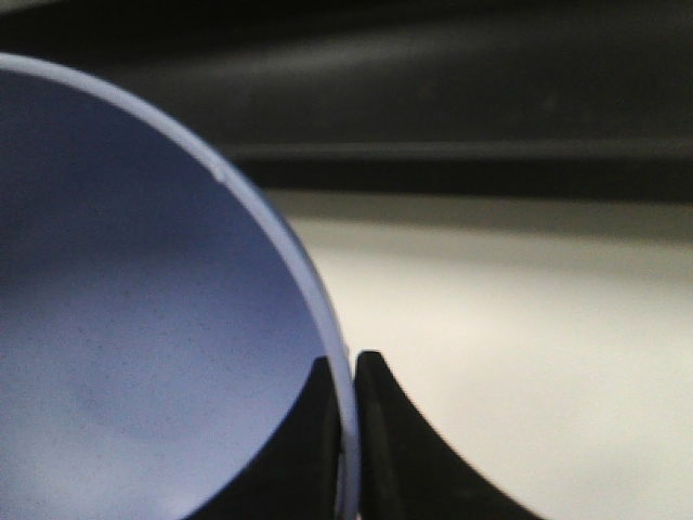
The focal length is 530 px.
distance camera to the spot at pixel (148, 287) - 6 inches
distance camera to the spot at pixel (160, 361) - 6 inches
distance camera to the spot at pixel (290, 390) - 5 inches
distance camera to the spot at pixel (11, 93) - 4 inches
